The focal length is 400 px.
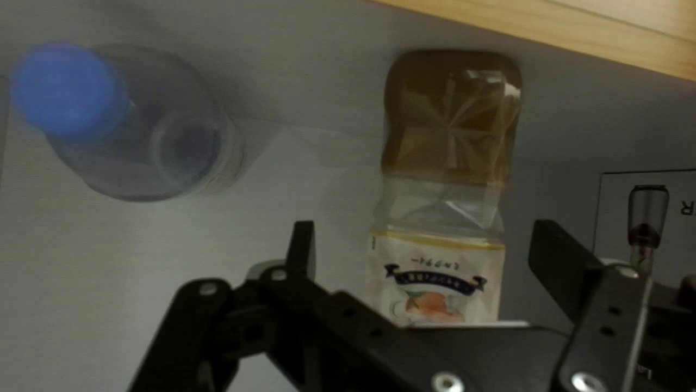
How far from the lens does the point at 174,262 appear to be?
369 mm

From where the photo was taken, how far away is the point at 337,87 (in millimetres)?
240

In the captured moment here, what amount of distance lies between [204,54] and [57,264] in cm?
26.6

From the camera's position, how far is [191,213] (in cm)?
37.0

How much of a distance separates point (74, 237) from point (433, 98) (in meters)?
0.34

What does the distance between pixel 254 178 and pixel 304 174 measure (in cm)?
4.7

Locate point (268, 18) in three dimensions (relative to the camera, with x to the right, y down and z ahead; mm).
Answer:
(-31, -69, 153)

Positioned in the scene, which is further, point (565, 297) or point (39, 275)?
point (39, 275)

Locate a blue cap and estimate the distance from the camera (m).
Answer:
[70,89], 0.127 m

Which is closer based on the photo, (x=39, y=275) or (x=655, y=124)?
(x=655, y=124)

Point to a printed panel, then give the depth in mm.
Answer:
[650, 218], 426 mm

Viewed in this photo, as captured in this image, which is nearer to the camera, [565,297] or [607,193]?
[565,297]

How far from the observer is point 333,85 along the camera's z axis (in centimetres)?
23.6

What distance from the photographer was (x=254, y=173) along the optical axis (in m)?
0.38

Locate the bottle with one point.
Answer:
[446,119]

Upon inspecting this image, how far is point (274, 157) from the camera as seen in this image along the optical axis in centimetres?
38.3

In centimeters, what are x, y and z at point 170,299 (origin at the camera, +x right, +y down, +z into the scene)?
(-16.7, 9.5, 37.1)

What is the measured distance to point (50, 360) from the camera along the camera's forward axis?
0.35m

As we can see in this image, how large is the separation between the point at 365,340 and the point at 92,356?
0.38m

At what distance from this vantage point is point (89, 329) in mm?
356
